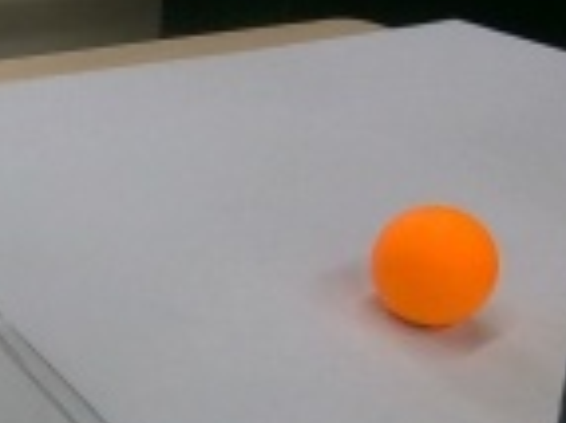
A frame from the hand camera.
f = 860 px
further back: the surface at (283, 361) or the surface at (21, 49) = The surface at (21, 49)
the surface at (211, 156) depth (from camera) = 415 mm
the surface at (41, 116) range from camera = 423 mm
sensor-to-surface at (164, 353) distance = 264 mm
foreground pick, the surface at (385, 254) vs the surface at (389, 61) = The surface at (385, 254)
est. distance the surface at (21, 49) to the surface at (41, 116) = 1428 mm
